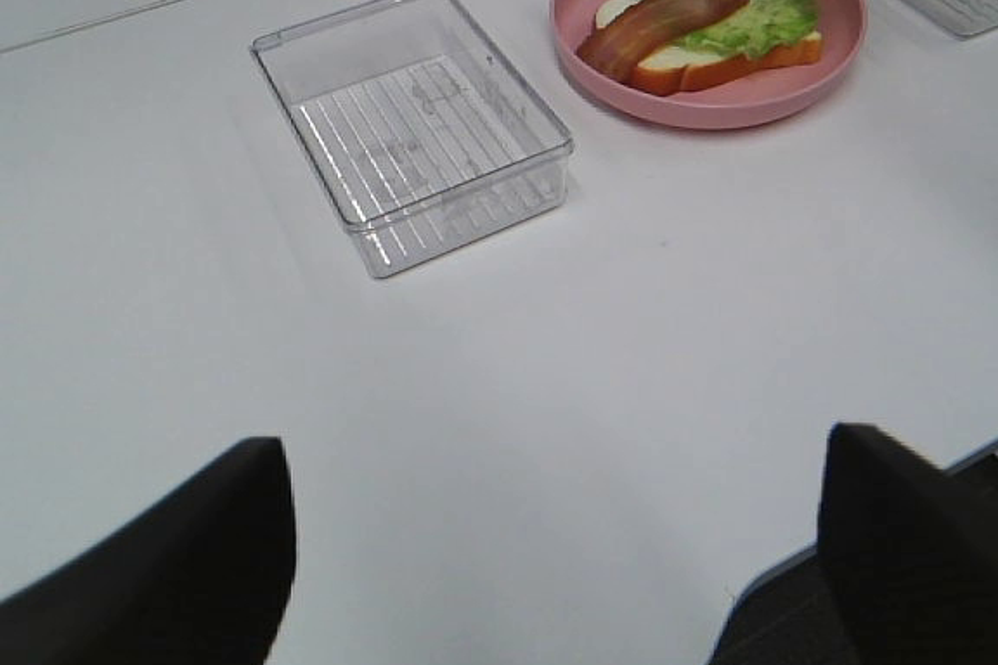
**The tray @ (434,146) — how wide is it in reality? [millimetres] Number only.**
136

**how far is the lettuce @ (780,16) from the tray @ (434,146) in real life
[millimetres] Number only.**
244

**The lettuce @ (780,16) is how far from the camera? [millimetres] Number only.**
568

